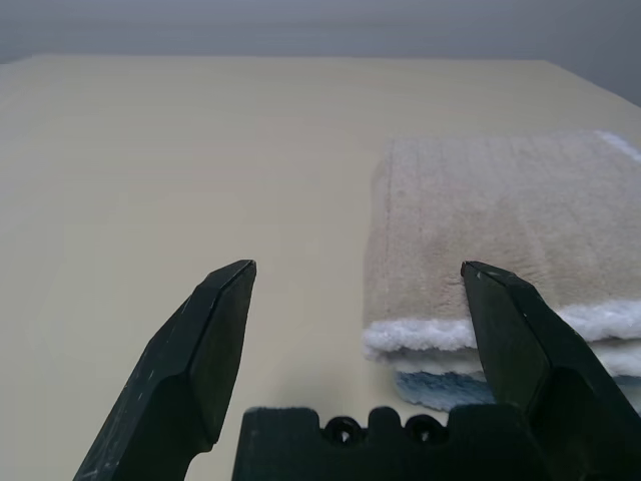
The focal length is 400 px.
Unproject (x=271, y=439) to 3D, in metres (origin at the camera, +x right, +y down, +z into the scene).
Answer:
(-0.007, 0.031, 0.063)

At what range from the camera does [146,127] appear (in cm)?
49.5

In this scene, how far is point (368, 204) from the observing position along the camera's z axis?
310 mm

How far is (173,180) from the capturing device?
0.353m

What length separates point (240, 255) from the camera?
9.95 inches

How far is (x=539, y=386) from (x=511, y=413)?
0.054ft

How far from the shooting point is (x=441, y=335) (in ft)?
0.402

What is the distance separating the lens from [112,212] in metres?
0.304

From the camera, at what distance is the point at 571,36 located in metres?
0.791

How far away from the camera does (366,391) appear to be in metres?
0.166

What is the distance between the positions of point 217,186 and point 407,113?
1.001ft

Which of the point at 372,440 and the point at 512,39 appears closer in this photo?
the point at 372,440

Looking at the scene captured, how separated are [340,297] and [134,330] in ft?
0.351

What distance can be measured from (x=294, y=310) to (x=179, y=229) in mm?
120

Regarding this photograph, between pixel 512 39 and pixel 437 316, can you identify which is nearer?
pixel 437 316

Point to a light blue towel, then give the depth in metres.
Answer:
[445, 388], 0.154 metres

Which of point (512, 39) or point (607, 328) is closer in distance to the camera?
point (607, 328)

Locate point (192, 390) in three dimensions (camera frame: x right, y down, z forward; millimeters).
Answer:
(-24, 29, 77)
